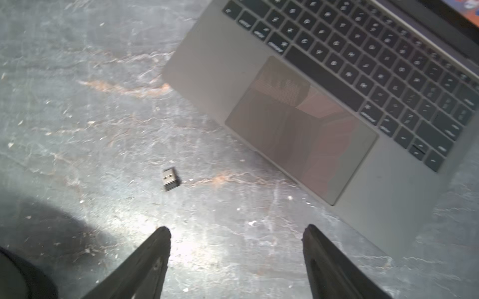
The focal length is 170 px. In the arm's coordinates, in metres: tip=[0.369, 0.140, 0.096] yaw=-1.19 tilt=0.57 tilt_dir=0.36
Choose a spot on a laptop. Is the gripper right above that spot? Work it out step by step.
Laptop: at (341, 84)
Going straight down, the gripper lands at: (235, 204)
Error right in the picture ≈ 0.117 m
Error up in the picture ≈ 0.123 m
Picture right, in the arm's axes = (cos(yaw), sin(yaw)) = (cos(-1.19), sin(-1.19)) = (0.372, -0.928)
Picture up, in the arm's axes = (-sin(yaw), cos(yaw)) = (0.928, 0.372)
Move = error right × picture right + error up × picture up = 0.117 × (0.372, -0.928) + 0.123 × (0.928, 0.372) = (0.158, -0.063) m
Target = tip + move = (0.369, 0.140) + (0.158, -0.063) = (0.527, 0.077) m
Distance to move = √(0.158² + (-0.063)²) = 0.170 m
Lined up (within 0.02 m)? 0.170 ≥ 0.02, so no
